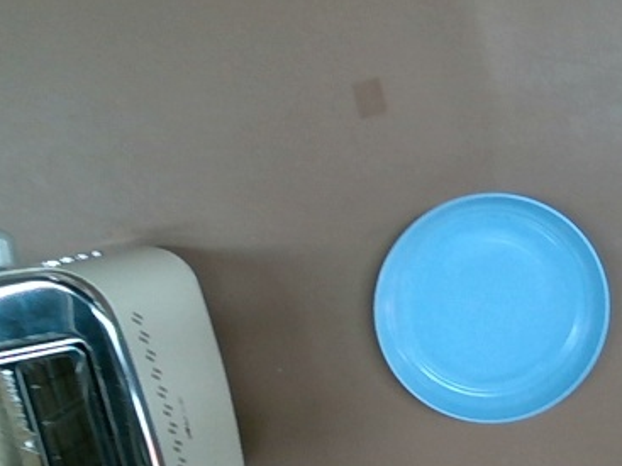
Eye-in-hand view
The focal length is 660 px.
Left or right: which way does the toaster at (97, 349) travel to reach the blue plate at (492, 307) in this shot?
right
I need to know whether the blue plate at (492, 307) is narrow enough for fingers that open to 44 cm. Is it?
yep
